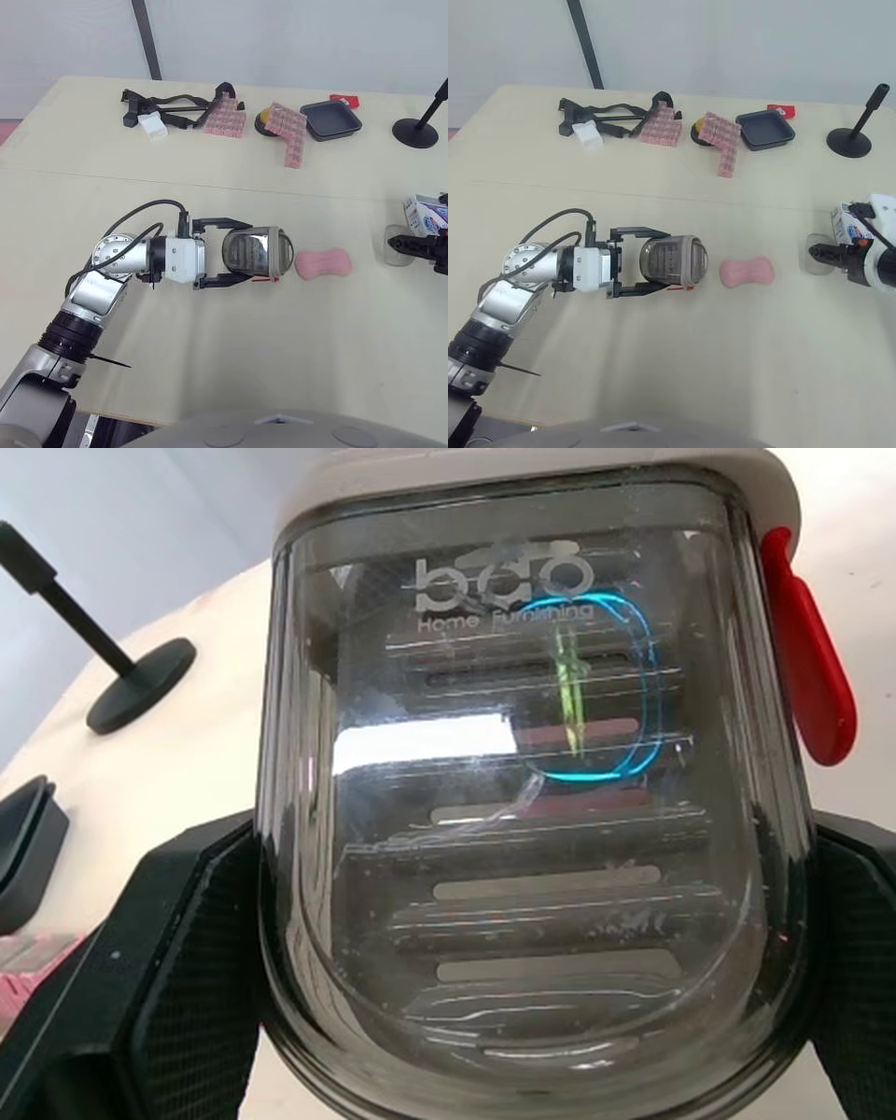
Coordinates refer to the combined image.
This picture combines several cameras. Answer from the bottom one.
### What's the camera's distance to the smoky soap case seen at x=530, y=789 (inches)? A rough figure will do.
4in

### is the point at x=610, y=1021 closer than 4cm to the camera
no

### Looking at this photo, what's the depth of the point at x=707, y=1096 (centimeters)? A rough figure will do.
8cm

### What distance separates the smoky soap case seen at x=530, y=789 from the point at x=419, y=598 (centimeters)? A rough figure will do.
3cm

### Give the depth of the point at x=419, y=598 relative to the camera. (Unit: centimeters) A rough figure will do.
10cm

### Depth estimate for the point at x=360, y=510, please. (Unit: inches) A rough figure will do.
4in

